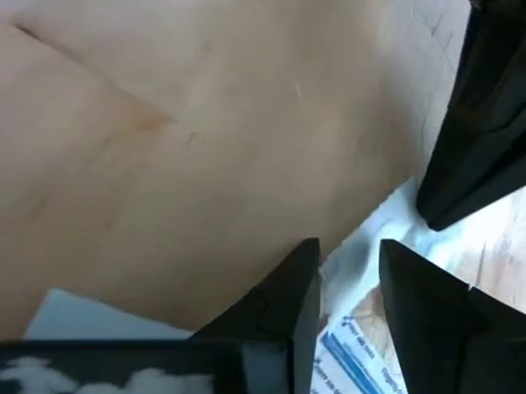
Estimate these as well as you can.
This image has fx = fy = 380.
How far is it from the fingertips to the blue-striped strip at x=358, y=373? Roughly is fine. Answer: roughly 3 cm
